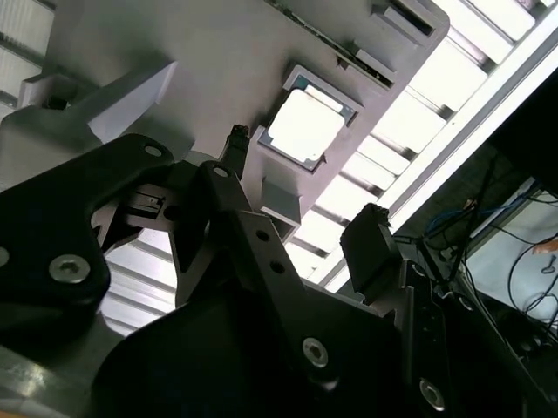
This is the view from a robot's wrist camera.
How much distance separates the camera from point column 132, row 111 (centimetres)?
18.6 cm.
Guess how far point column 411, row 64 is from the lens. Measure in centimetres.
23.0 cm.
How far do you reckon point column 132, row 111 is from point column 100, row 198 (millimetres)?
124 mm.
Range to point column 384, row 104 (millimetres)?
245 mm.
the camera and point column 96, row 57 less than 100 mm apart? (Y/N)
N.
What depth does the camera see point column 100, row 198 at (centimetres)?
7.9 cm.
